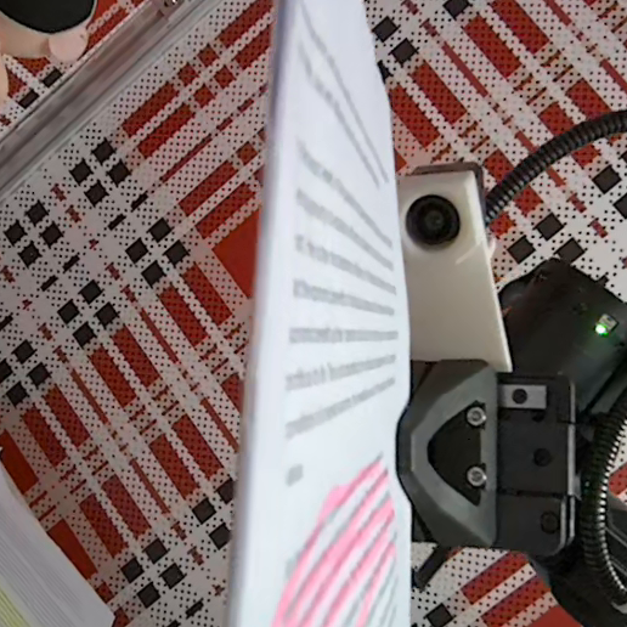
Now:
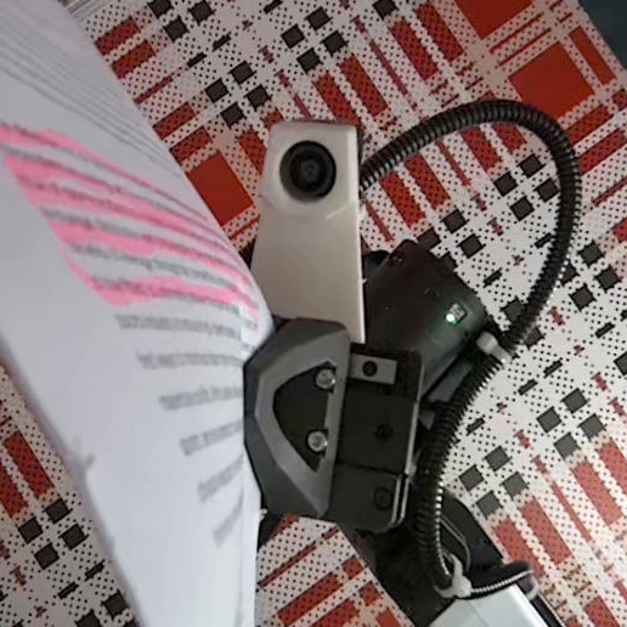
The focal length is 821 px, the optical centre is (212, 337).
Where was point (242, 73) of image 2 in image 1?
[385, 30]
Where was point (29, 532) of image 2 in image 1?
[203, 513]
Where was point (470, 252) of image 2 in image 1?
out of view
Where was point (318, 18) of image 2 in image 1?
out of view
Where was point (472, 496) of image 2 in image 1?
out of view
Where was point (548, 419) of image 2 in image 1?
out of view
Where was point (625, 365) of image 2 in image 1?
out of view
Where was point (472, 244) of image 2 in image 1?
out of view
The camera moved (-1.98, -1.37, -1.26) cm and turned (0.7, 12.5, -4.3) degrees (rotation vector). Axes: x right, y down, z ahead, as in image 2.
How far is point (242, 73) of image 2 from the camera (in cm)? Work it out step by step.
Same point in image 1: (385, 30)
Lens distortion: small, but non-square pixels can throw off triangulation
Estimated depth ≈ 89.9 cm
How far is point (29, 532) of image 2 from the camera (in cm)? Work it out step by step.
Same point in image 1: (203, 513)
Lens distortion: small, but non-square pixels can throw off triangulation
Estimated depth ≈ 86.9 cm
